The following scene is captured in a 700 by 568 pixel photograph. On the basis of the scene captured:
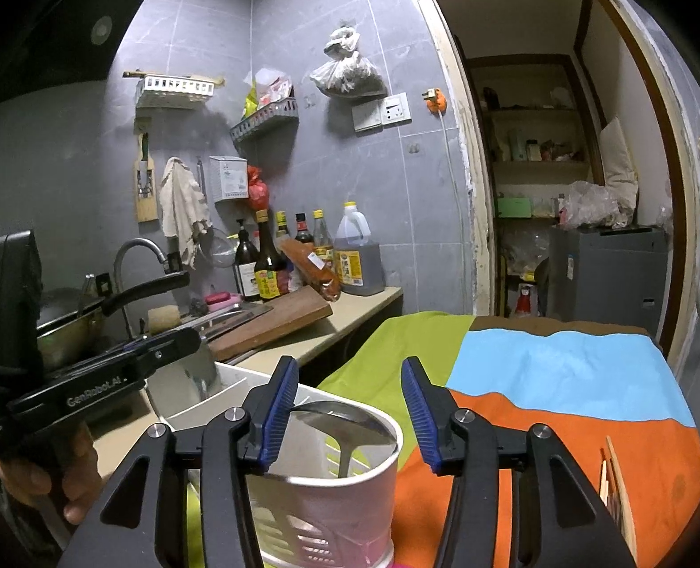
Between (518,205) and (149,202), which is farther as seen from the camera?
(518,205)

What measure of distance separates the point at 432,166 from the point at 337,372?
0.552 metres

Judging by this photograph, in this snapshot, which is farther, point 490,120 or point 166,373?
point 490,120

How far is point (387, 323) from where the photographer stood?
0.483m

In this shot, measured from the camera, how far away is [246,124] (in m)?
0.784

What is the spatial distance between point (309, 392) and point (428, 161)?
0.659 m

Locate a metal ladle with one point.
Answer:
(343, 424)

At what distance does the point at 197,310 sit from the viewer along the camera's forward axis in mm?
749

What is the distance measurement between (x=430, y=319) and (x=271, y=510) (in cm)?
43.7

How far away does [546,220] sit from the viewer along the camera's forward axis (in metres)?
1.431

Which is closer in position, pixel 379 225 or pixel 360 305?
pixel 360 305

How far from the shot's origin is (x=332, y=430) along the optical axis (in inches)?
5.13

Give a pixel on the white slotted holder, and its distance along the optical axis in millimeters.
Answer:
(330, 523), 72 millimeters

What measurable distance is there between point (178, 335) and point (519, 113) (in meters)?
2.103

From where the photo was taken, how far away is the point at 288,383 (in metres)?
0.099

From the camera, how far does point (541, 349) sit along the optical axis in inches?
11.69

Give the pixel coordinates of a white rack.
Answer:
(202, 406)

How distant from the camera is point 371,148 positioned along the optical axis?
2.307 feet

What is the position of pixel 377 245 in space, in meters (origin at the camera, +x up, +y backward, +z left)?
(0.101, -0.717, -0.072)

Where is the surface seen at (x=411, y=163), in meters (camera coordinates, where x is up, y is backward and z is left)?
(0.319, -0.659, -0.163)
